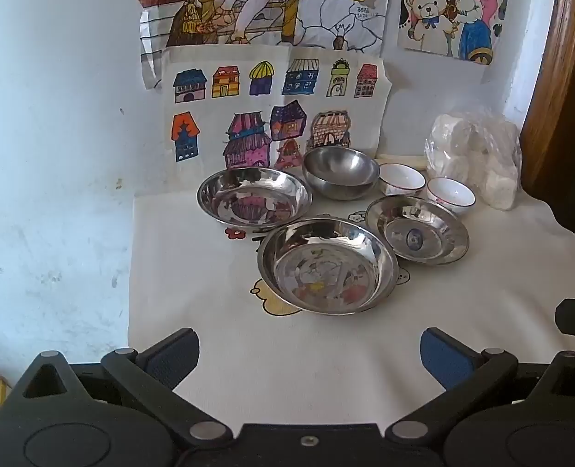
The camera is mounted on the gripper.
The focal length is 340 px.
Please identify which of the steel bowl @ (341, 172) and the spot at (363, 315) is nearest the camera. The spot at (363, 315)
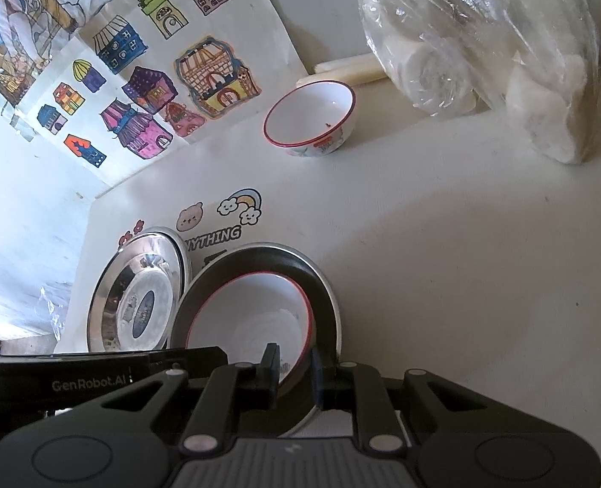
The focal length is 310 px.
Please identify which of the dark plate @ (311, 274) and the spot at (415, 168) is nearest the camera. The dark plate @ (311, 274)
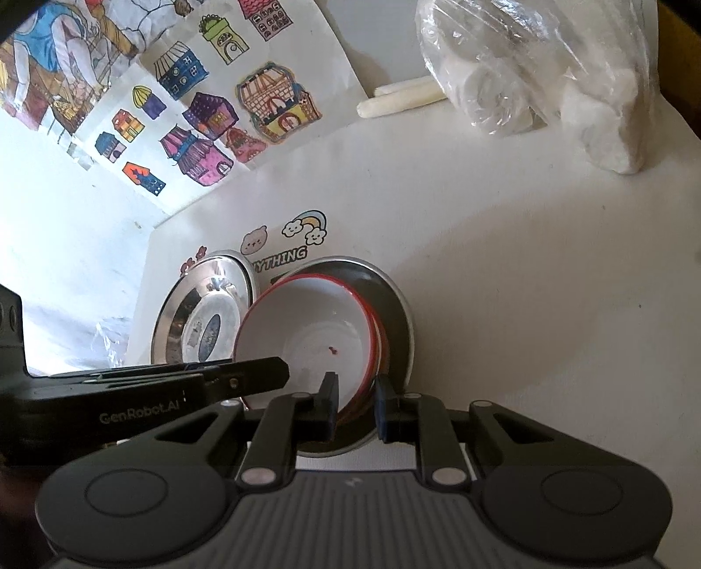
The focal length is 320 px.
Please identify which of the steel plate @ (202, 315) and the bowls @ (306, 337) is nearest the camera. The bowls
